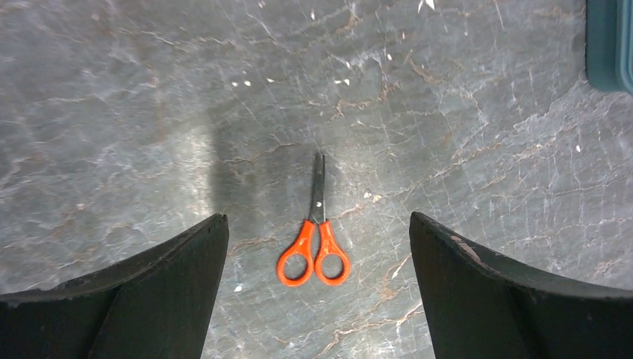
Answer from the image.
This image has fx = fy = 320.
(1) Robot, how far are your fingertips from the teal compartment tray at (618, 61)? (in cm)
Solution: 22.0 centimeters
